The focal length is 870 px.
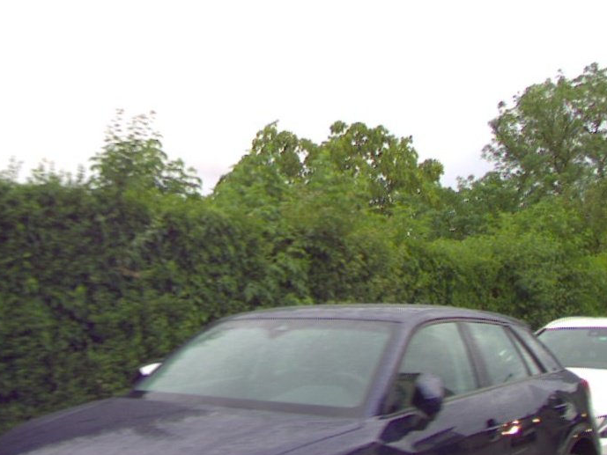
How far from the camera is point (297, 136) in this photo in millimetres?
34942

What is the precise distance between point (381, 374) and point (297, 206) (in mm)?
6691

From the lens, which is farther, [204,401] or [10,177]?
[10,177]

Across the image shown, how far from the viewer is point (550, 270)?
16.1 m

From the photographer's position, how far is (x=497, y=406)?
4675 millimetres

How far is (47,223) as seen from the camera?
7.15 m

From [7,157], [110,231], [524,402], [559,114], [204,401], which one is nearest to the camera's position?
[204,401]

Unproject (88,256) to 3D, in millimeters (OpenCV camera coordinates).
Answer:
(-1849, 233, 7435)

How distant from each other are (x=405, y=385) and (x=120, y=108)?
4.76 meters

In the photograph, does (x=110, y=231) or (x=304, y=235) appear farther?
(x=304, y=235)

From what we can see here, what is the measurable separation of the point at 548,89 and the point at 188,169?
4713 centimetres

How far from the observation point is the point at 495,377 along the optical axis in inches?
195

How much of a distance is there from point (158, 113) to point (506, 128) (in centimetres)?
4409

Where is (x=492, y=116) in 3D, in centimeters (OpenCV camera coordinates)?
(949, -550, 5042)

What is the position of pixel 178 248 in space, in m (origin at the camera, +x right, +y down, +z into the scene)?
(-1.22, 0.19, 8.52)

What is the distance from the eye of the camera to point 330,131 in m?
35.5

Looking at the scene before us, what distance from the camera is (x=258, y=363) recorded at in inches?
219

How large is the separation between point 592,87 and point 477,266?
39738 millimetres

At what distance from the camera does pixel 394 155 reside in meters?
34.9

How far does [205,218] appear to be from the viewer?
8.92 meters

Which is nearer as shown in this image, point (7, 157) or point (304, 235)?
point (7, 157)

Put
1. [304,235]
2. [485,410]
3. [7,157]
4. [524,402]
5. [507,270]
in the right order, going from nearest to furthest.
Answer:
1. [485,410]
2. [524,402]
3. [7,157]
4. [304,235]
5. [507,270]

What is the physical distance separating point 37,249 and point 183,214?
6.03 feet
